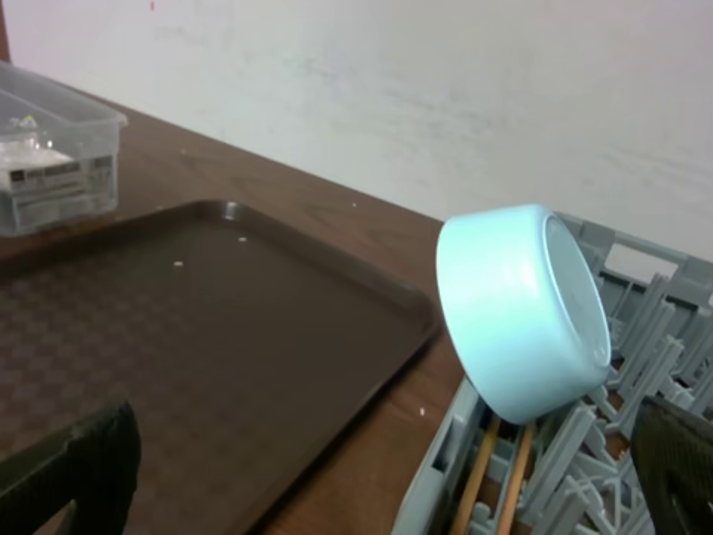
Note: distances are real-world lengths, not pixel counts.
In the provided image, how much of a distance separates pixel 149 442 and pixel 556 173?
495 millimetres

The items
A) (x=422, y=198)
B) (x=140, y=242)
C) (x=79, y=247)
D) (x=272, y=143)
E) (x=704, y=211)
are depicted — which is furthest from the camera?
(x=272, y=143)

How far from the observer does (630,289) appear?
1.458 ft

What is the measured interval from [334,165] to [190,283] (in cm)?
32.9

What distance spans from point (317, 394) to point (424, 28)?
1.472ft

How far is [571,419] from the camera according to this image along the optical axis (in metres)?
0.234

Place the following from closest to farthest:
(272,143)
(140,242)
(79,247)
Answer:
(79,247)
(140,242)
(272,143)

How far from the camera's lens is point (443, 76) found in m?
0.575

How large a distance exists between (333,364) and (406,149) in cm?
35.9

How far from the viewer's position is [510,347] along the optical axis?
21.0cm

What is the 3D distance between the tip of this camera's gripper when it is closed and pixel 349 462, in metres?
0.219

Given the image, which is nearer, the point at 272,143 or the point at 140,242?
the point at 140,242

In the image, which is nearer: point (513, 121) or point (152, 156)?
point (513, 121)

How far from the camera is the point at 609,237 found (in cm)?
44.1

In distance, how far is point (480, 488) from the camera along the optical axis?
0.286 meters

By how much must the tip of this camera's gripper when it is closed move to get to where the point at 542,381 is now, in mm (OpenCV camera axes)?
(78, 17, 117)

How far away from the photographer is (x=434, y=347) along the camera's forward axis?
1.334ft

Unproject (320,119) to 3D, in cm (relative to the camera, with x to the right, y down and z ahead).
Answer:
(-5.0, -20.6, 67.4)

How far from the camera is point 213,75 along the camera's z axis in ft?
2.392

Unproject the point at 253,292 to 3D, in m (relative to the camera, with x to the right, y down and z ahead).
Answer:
(-0.090, 0.021, 0.430)

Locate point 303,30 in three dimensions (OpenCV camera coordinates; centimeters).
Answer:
(-6.9, -31.2, 63.6)

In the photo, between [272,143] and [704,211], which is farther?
[272,143]

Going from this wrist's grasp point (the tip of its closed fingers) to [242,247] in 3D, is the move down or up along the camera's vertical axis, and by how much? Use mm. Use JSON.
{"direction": "up", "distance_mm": 55}

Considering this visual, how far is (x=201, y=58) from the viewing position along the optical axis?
0.728 m

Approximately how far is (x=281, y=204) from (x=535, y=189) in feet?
1.025

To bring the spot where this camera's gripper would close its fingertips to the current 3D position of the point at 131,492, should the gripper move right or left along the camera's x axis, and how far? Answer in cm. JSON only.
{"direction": "left", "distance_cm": 4.8}
